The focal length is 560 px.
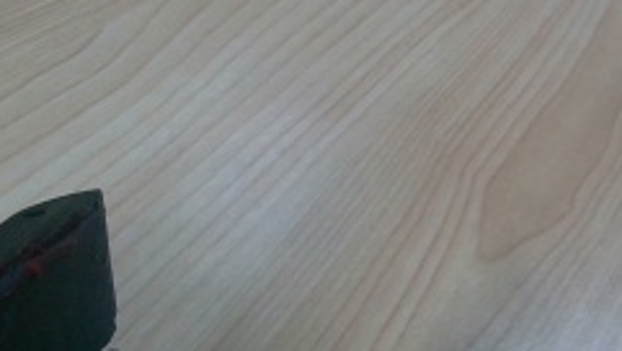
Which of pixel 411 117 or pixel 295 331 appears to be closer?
pixel 295 331

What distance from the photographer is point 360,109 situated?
16.8 cm

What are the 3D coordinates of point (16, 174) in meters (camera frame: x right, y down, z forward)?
(-0.074, 0.000, 0.142)

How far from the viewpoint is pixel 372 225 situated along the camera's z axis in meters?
0.144

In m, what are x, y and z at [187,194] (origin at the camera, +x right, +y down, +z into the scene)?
(-0.031, 0.005, 0.144)

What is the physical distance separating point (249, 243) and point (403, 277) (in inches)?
1.53

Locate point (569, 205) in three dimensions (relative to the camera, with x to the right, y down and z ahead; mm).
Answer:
(73, 8, 155)

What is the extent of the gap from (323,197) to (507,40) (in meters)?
0.096

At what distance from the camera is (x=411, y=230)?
0.145m

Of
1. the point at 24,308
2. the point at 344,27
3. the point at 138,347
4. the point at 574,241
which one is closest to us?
the point at 24,308

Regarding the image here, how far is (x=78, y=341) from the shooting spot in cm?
7.7

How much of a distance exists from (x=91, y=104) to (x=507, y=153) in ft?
0.393

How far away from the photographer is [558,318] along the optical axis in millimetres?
134

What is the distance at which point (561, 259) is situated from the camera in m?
0.144

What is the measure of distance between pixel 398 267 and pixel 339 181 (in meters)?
0.029

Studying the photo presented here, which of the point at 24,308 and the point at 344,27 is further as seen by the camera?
the point at 344,27

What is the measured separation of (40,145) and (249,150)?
0.177 ft

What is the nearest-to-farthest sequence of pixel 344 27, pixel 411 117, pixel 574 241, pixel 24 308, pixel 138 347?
pixel 24 308 → pixel 138 347 → pixel 574 241 → pixel 411 117 → pixel 344 27

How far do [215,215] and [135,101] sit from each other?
4.4cm

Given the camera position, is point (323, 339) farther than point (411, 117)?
No

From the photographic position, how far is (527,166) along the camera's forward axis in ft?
0.530

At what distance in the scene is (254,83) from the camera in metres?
0.169

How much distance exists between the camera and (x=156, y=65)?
0.169m
